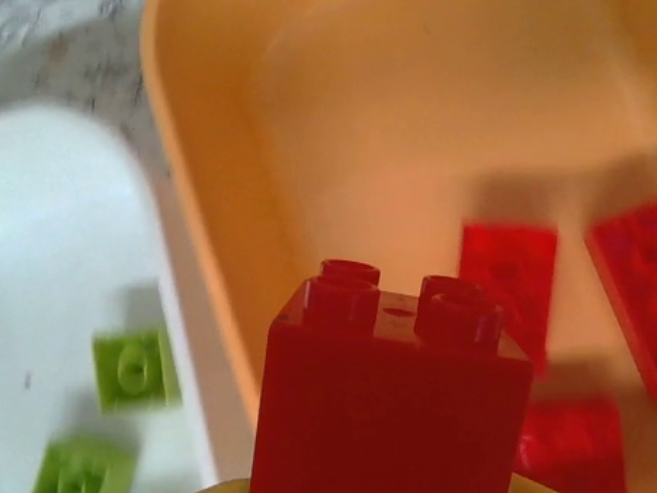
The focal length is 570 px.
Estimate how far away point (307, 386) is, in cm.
5.9
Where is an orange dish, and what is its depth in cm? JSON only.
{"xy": [391, 102], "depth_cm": 21.9}
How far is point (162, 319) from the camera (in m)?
0.243
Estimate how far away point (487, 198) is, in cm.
21.0
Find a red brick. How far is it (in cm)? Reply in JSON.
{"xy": [384, 480], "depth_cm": 6.0}
